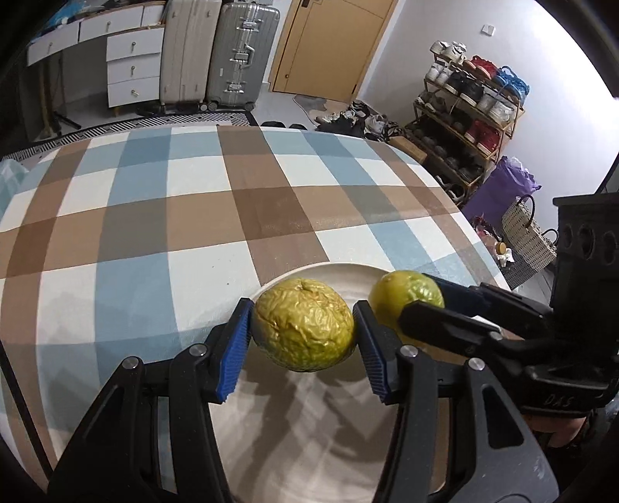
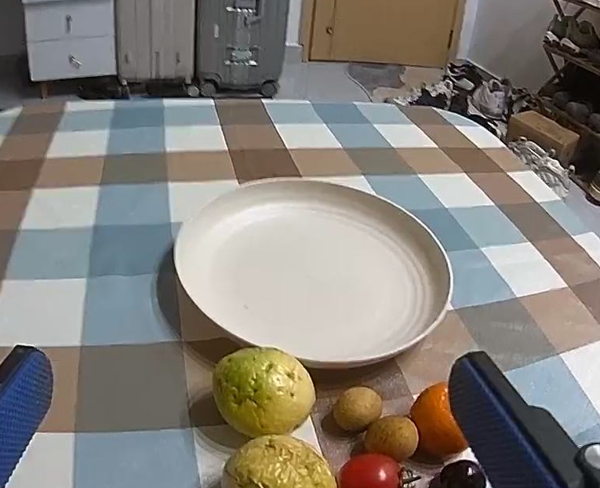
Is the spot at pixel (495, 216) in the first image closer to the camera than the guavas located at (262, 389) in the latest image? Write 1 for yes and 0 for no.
0
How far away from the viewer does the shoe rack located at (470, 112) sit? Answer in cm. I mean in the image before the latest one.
105.3 cm
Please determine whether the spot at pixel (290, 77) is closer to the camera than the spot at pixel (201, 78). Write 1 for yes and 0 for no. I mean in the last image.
0
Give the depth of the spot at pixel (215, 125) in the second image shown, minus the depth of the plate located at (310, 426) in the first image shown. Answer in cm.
42.8 cm
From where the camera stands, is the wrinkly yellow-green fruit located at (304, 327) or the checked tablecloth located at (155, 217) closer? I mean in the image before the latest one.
the wrinkly yellow-green fruit
